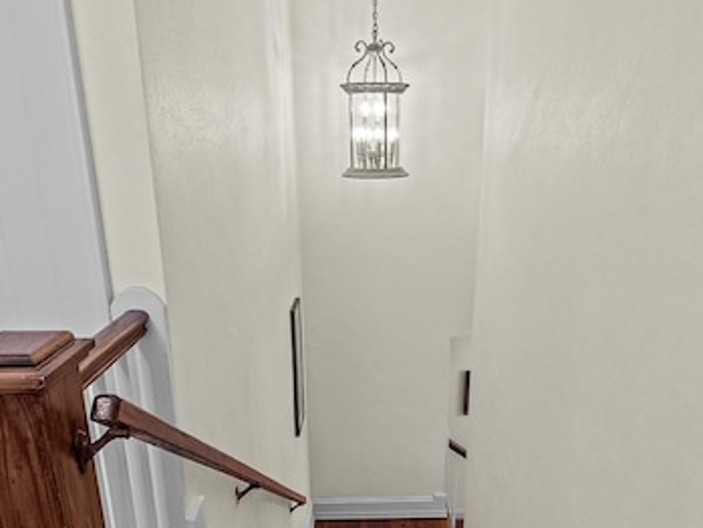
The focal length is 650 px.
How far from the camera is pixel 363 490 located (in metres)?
5.48

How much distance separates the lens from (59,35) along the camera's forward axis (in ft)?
4.43

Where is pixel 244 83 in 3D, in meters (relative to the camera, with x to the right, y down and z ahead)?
(-0.42, -0.71, 2.67)

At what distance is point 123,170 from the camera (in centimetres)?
142

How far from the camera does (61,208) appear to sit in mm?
1442

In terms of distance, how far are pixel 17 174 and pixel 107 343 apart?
0.47m

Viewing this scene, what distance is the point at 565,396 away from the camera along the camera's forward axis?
1908 mm

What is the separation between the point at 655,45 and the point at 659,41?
0.06 ft

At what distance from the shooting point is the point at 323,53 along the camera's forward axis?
4.53m

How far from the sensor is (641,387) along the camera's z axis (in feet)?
4.43

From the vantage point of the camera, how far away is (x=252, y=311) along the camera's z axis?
109 inches

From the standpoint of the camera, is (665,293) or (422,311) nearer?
(665,293)

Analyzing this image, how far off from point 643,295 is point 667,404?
0.80 ft

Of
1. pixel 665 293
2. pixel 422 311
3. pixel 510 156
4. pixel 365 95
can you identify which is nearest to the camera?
pixel 665 293

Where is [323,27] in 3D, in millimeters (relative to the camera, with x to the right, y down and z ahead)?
(-179, -1578, 4483)

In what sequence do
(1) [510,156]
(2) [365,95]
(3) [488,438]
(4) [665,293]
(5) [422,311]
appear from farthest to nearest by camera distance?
(5) [422,311] → (2) [365,95] → (3) [488,438] → (1) [510,156] → (4) [665,293]

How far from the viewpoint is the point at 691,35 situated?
1.15 meters

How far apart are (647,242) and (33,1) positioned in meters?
1.33

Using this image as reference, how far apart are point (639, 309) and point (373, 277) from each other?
3622 millimetres

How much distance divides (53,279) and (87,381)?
1.59 ft

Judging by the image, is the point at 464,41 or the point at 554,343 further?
the point at 464,41

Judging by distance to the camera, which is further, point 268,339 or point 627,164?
point 268,339

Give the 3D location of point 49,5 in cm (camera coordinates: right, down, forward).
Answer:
(-59, -50, 134)
